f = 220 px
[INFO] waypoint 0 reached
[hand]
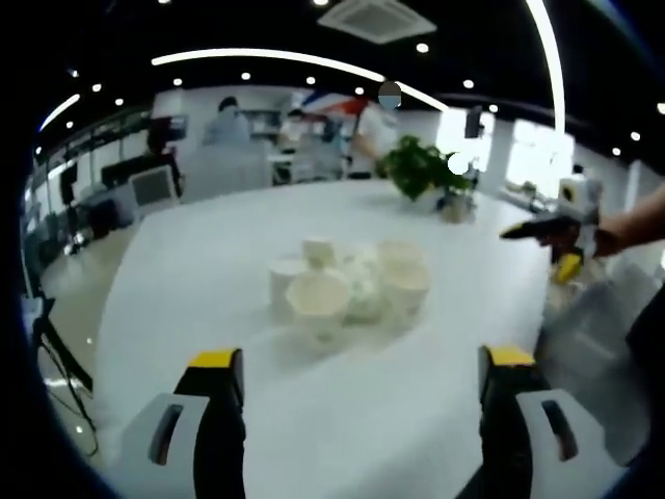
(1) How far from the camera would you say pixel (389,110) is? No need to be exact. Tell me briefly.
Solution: Approximately 1.44 m.
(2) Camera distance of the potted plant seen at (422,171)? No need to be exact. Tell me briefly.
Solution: Around 0.74 m.
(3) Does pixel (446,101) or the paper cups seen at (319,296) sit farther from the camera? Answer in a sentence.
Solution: That's pixel (446,101).
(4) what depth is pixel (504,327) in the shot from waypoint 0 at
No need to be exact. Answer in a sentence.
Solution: It's about 0.31 m away.
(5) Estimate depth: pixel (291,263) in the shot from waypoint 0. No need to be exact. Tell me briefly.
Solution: Estimated at 0.29 m.
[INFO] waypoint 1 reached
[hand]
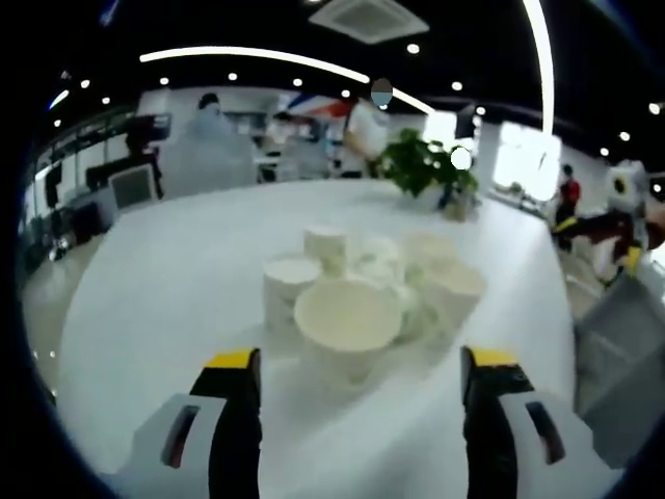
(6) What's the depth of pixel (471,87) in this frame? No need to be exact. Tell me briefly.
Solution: 3.11 m.
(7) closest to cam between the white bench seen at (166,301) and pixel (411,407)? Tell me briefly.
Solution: Looks like pixel (411,407).
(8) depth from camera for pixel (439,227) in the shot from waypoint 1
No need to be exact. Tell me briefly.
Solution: Approximately 0.64 m.
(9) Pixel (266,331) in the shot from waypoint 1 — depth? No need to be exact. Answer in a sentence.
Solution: The depth is 0.22 m.
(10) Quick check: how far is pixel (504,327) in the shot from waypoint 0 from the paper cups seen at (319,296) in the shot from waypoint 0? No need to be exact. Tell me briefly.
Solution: 0.33 m or so.
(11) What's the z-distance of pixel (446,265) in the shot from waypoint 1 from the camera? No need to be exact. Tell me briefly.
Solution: Around 0.23 m.
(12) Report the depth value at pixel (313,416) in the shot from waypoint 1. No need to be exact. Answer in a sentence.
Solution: Its depth is about 0.14 m.
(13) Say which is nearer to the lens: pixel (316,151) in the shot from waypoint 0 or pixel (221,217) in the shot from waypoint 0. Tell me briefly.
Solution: Closer: pixel (221,217) in the shot from waypoint 0
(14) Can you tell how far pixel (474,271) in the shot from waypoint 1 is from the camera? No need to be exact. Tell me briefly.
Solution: Depth: 0.21 m.
